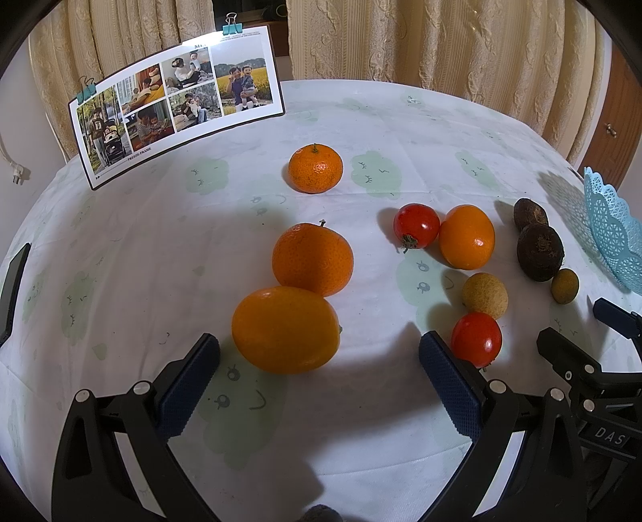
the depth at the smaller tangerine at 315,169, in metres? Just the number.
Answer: 0.161
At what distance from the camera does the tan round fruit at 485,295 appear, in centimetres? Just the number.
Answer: 10.5
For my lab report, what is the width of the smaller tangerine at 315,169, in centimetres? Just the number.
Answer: 4.0
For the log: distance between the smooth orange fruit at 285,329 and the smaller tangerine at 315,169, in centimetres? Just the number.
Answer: 11.7
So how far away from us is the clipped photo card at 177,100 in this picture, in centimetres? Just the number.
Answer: 22.1
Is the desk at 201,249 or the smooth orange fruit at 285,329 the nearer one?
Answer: smooth orange fruit
